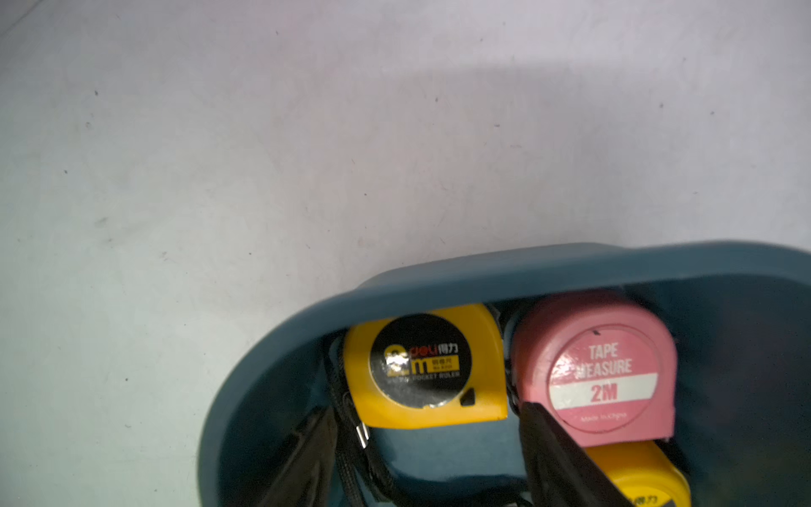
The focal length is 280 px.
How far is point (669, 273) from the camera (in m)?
0.054
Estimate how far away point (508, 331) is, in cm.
12.1
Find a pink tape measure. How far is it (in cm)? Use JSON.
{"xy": [592, 356], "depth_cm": 10.2}
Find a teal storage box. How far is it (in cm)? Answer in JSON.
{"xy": [725, 419], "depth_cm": 10.1}
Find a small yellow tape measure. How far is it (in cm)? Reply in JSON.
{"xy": [423, 363], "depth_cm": 9.5}
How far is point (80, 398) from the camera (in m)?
0.134
